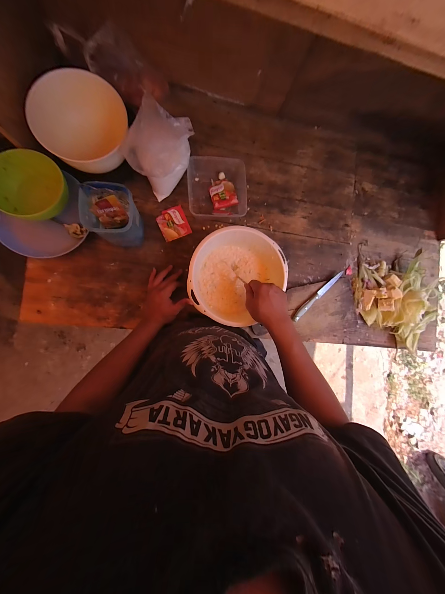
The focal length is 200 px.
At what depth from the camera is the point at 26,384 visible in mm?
1116

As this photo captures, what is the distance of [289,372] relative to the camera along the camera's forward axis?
1.329ft

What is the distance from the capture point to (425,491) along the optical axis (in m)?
1.521

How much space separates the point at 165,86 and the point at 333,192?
0.557 meters

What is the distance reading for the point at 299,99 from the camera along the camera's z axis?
0.547m

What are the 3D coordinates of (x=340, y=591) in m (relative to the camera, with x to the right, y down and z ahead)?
(0.071, 0.176, 0.118)

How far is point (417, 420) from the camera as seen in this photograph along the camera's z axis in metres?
1.605

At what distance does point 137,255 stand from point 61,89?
13.76 inches

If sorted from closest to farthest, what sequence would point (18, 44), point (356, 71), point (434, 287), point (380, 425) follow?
1. point (18, 44)
2. point (356, 71)
3. point (434, 287)
4. point (380, 425)

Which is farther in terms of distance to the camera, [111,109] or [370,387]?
[370,387]

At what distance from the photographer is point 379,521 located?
16.0cm

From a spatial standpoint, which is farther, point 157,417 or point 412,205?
point 412,205

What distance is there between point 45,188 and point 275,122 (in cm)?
65.7

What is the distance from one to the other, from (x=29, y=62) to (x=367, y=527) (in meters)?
0.877

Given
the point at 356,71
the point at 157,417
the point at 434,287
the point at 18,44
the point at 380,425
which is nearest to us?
the point at 157,417

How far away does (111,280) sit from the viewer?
1.740ft

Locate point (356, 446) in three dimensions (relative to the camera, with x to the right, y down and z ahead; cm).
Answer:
(19.6, 21.9, 29.0)

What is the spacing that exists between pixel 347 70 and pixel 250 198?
345 mm

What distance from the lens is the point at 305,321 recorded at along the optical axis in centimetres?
61.4

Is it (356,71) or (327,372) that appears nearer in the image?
(356,71)

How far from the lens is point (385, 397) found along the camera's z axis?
1.527 meters

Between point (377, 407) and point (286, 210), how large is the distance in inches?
67.14

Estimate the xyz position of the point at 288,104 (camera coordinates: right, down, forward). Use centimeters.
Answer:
(18.8, -54.5, 56.1)
